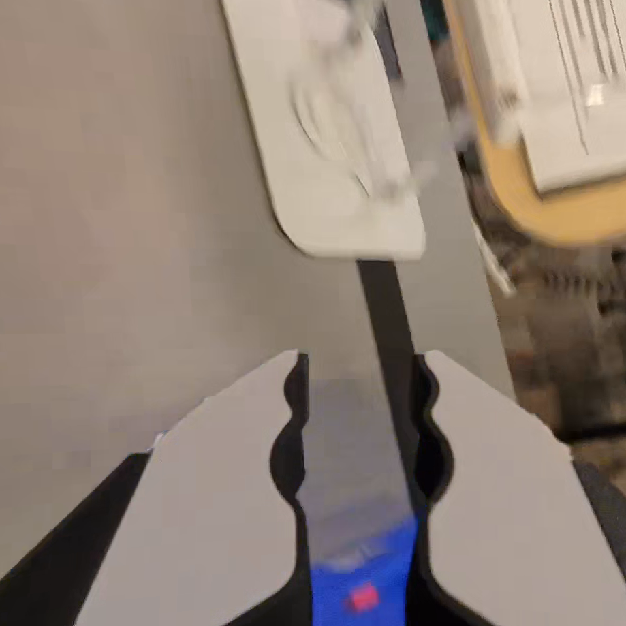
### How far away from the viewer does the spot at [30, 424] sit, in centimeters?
28.2 cm

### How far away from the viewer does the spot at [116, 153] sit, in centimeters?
36.2 cm

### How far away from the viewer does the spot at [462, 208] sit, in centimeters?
58.4 cm

